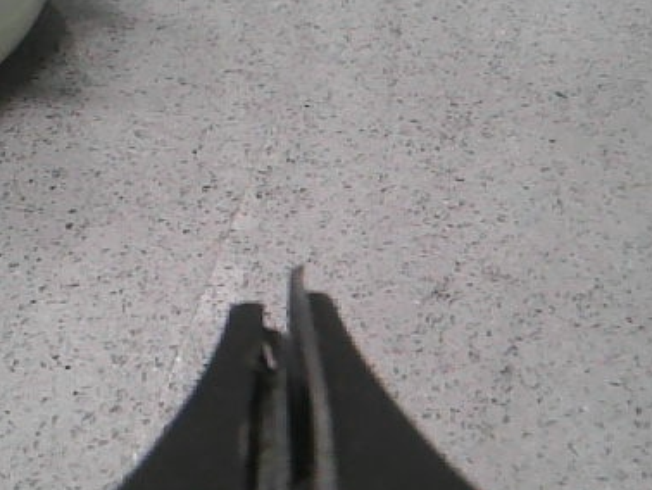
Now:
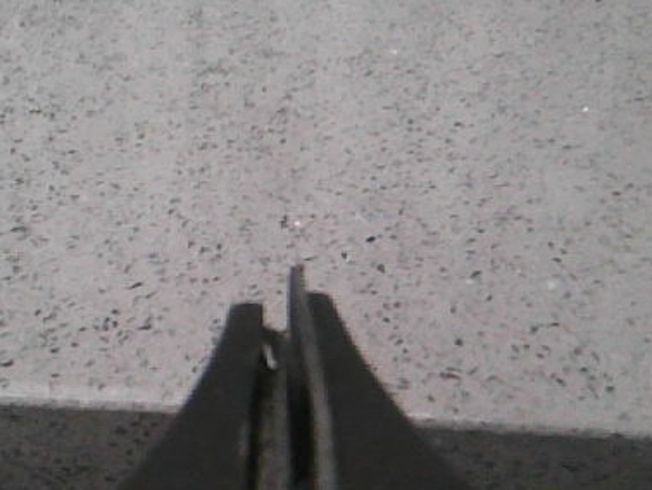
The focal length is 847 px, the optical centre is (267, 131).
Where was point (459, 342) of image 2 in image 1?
out of view
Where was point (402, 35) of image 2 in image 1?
[636, 265]
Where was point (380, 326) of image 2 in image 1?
out of view
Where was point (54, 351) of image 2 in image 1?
out of view
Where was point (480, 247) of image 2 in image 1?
out of view
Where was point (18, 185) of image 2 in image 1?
hidden
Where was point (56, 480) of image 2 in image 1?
out of view
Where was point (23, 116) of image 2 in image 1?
hidden
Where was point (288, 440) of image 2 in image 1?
on the gripper
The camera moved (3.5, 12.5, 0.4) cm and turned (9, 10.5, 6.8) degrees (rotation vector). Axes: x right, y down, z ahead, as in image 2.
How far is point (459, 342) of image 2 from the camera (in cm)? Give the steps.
In image 1: out of view, so can't triangulate
Estimated depth ≈ 19.4 cm
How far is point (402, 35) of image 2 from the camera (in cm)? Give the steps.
In image 1: (636, 265)
Lens distortion: small
With the camera's turn undone = (636, 265) rotated by (-9, -10.5, -6.8) degrees = (492, 358)
Shift in y = 358 − 35 = 323 px
Pixels from centre = 358 − 131 = 227 px
Depth = (focal length × move down − pixels from centre × move ahead) ÷ shift = (847 × 12.5 − 227 × 0.4) ÷ 323 = (10587.5 − 90.8) ÷ 323 = 10496.7 ÷ 323 = 32.5 cm
